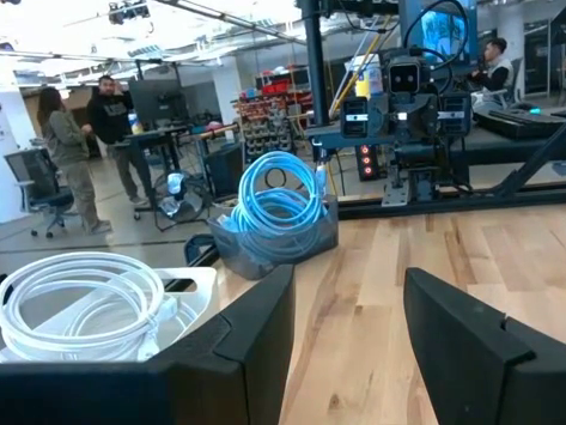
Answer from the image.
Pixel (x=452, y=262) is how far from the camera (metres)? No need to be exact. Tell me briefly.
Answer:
Along the camera's viewing axis, pixel (x=452, y=262) is 0.45 m out.
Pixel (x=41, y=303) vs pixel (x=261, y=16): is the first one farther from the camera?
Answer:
Nope
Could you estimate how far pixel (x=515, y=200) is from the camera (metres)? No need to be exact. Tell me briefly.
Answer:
Pixel (x=515, y=200) sits 0.56 m from the camera.
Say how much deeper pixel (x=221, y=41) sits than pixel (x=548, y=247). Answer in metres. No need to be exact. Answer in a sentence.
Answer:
The camera's distance to pixel (x=221, y=41) is greater than its distance to pixel (x=548, y=247) by 4.02 m.
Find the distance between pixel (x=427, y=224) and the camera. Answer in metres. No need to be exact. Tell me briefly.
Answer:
Judging by eye, pixel (x=427, y=224) is 0.55 m from the camera.
